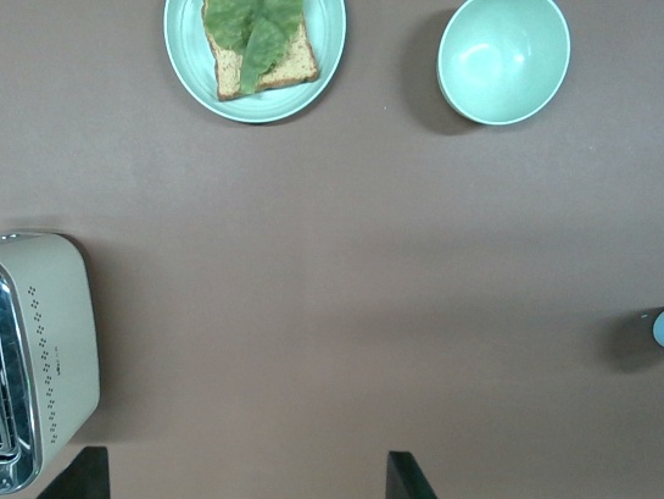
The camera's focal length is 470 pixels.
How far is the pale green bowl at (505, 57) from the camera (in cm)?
47.4
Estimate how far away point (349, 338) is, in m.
0.611
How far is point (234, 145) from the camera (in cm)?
56.0
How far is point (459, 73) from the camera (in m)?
0.522
